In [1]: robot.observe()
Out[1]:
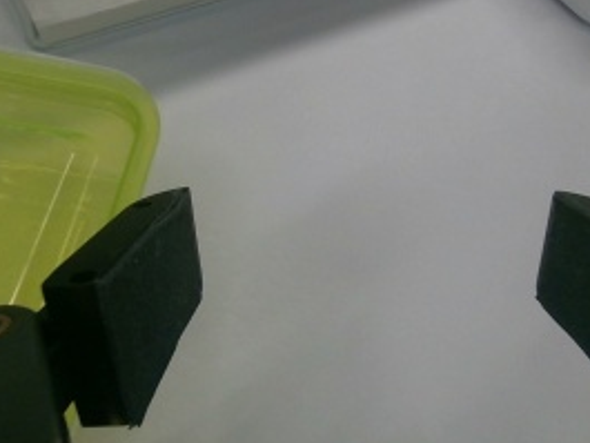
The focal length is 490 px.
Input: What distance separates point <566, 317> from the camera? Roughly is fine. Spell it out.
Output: nine centimetres
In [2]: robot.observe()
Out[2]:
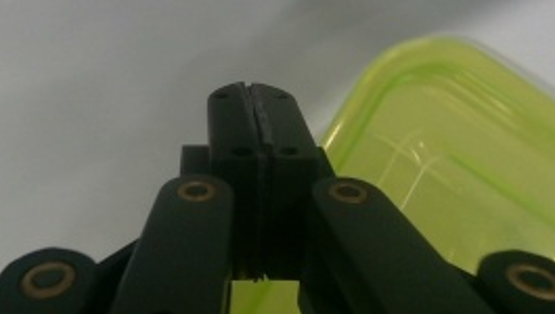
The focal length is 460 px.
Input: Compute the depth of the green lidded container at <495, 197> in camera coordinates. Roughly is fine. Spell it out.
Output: seventeen centimetres
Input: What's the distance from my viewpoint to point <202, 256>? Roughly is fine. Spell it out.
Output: six centimetres
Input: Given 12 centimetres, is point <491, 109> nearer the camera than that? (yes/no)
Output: no
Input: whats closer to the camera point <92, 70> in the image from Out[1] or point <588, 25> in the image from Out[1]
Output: point <92, 70> in the image from Out[1]
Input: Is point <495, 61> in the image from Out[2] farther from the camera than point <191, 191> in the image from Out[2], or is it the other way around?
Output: point <495, 61> in the image from Out[2]
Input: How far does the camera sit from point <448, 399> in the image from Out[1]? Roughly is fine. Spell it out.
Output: eighteen centimetres
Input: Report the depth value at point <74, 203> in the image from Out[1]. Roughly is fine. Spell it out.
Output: twenty centimetres
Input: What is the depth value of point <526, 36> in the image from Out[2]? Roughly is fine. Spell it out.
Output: eighteen centimetres
